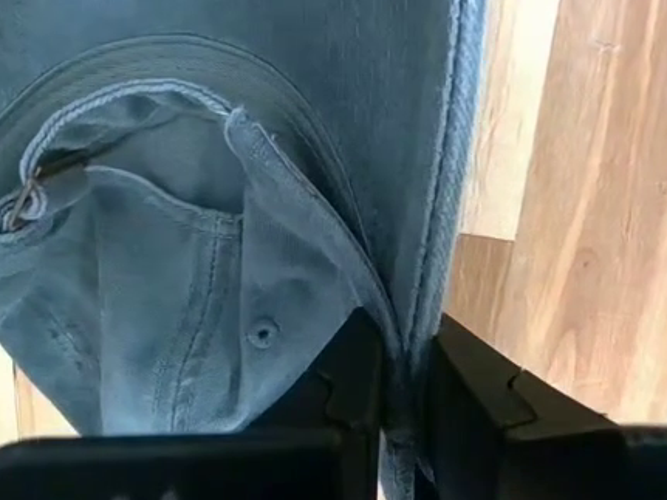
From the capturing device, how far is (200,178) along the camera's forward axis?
14.2 centimetres

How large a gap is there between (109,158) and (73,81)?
0.02 metres

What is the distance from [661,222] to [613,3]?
2.22 inches

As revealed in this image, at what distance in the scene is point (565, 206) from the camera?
0.435 feet

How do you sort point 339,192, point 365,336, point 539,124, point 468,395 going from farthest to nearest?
point 539,124
point 339,192
point 365,336
point 468,395

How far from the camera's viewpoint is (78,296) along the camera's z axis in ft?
0.51

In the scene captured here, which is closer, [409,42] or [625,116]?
[409,42]

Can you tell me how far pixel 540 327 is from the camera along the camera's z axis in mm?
142

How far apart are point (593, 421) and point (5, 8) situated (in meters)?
0.17

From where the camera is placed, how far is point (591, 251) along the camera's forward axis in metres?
0.13

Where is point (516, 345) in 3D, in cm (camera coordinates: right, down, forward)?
(5.4, 2.8, 14.5)

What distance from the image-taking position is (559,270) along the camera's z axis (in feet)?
0.45

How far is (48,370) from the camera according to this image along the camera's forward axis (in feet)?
0.55

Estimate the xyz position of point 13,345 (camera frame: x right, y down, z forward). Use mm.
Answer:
(-104, 31, 166)

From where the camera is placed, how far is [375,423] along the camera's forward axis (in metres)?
0.07

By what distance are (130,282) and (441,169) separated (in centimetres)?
10.5

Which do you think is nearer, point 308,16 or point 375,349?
point 375,349

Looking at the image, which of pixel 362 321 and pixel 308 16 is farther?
pixel 308 16

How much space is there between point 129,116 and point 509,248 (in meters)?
0.11

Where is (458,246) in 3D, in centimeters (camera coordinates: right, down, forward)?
(3.6, -0.1, 14.4)

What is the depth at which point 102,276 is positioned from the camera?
15.4 cm

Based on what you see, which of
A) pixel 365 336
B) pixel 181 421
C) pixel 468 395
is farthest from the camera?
pixel 181 421

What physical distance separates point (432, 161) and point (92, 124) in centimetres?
9.7
